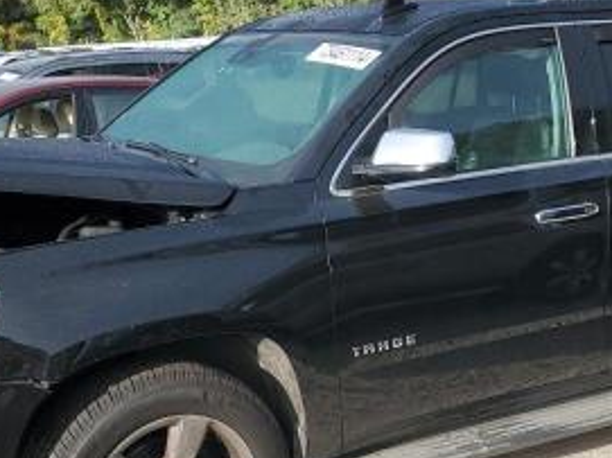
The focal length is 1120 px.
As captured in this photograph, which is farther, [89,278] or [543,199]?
[543,199]

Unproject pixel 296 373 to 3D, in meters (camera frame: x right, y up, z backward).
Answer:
(-0.03, -0.48, -3.70)

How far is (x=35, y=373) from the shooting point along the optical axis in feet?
10.6

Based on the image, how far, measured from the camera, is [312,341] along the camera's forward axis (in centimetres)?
369

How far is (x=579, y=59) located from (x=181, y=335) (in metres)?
1.98

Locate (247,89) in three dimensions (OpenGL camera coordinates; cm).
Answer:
(-23, 55, -447)

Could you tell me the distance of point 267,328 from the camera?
11.9 feet

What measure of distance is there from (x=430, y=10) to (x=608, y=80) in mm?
760

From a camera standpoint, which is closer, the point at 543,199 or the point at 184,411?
the point at 184,411

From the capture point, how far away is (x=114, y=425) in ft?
11.1

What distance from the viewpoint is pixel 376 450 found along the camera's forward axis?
156 inches

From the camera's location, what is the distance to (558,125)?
4.32 m

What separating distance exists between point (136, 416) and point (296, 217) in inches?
32.7

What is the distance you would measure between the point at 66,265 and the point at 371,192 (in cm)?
107

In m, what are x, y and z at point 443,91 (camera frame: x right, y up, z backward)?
(0.50, 0.50, -4.14)

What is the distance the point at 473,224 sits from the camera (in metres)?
3.99

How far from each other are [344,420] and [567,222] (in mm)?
1164

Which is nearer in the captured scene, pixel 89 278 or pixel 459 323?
pixel 89 278

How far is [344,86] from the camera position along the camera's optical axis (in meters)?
4.01

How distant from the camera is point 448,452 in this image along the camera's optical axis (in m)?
4.02

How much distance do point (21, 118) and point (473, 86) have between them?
4673 millimetres
